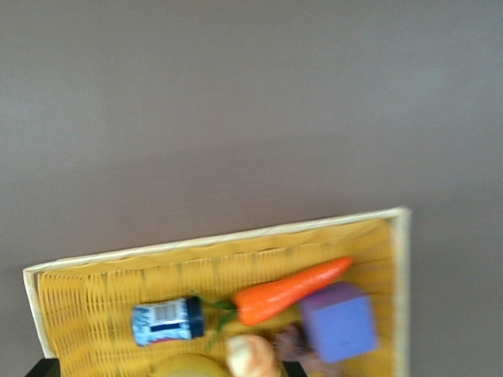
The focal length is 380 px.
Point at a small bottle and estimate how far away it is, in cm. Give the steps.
Pixel: (175, 319)
Endpoints: (131, 326), (202, 316)
Size in the image = sqrt((202 - 131)**2 + (326 - 316)**2) = 72 px
Actual size ~ 7.8 cm
Distance = focal length * actual size / size in the image = 380 * 7.8 / 72 = 41.2 cm
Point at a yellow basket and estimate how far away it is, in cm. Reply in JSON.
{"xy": [83, 297], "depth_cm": 44.0}
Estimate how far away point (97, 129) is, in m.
0.406
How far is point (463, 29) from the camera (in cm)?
38.9
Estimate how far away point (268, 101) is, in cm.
40.2
